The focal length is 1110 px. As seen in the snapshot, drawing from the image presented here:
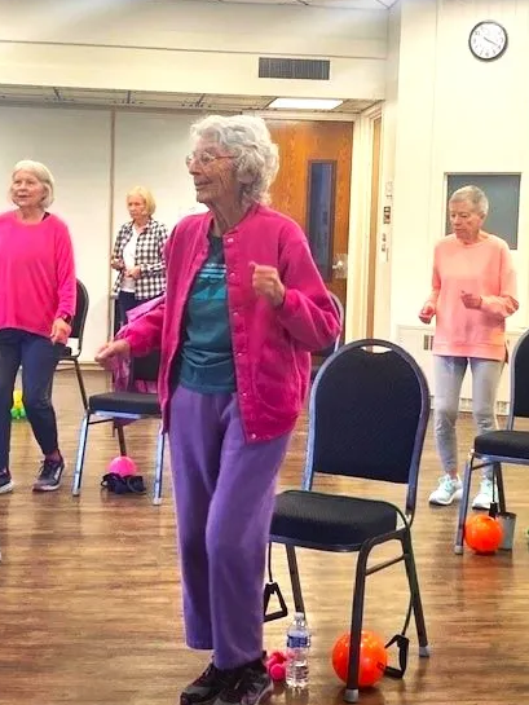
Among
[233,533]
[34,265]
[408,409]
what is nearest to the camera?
[233,533]

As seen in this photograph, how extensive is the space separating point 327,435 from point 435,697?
0.81 metres

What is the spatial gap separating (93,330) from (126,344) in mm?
7670

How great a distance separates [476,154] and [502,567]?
4.74 m

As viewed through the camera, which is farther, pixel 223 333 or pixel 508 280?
pixel 508 280

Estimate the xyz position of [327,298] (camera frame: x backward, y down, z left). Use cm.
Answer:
(-270, -13, -15)

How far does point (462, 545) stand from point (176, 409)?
2080mm

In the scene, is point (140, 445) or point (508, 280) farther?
point (140, 445)

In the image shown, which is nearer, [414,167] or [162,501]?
[162,501]

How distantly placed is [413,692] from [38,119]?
817cm

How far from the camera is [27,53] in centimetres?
860

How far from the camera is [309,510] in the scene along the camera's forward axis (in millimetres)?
3012

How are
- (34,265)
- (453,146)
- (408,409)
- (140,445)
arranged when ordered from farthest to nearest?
(453,146) > (140,445) > (34,265) > (408,409)

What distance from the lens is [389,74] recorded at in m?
8.75

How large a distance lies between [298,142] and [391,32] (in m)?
1.55

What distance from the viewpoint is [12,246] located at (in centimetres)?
495

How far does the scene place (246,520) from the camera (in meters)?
2.67

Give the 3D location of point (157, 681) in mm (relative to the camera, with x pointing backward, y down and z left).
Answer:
(-3047, 895, 293)

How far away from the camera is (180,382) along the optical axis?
2.79 metres

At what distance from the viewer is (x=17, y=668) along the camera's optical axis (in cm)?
309

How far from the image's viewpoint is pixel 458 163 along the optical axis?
8.41 metres

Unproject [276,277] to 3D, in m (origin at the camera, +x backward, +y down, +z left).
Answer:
(-2.48, -0.17, -0.03)

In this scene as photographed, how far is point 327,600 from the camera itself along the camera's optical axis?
3.80 meters
